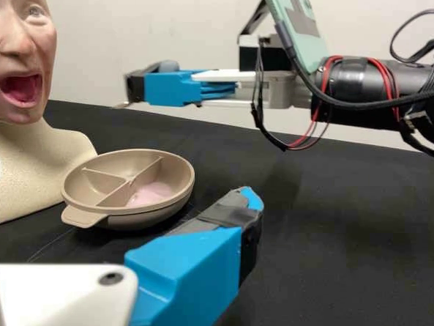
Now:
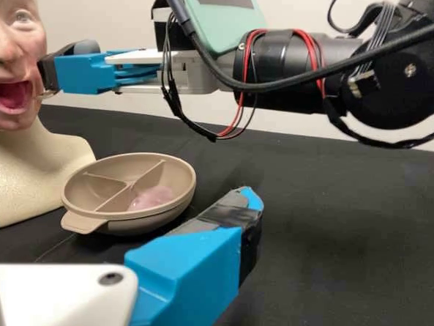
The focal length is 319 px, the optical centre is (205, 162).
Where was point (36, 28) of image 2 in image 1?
[48, 23]
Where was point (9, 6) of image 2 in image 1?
[23, 1]
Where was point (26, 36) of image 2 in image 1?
[39, 30]
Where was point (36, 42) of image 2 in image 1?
[47, 37]
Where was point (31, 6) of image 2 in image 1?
[43, 1]
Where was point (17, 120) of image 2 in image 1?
[28, 113]
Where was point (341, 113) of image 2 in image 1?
moved
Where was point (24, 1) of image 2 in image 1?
out of view
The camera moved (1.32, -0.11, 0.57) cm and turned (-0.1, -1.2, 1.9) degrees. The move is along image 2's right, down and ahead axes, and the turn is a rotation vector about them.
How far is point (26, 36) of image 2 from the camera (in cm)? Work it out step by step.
Same point in image 1: (39, 30)
Lens distortion: small
With the camera's turn undone = (39, 30) rotated by (0.1, 1.2, -1.9) degrees = (43, 36)
Disparity in x = 43 - 26 = 17 px
Pixels from centre = 43 - 205 = -162 px
Depth = (focal length * move right - pixels from centre * move ahead) / disparity = (319 * 1.32 - (-162) * 0.57) / 17 = (421.08 - (-92.34)) / 17 = 513.42 / 17 = 30.2 cm
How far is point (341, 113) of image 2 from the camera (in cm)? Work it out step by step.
Same point in image 1: it moved, so can't triangulate
Depth by eye ≈ 22.7 cm
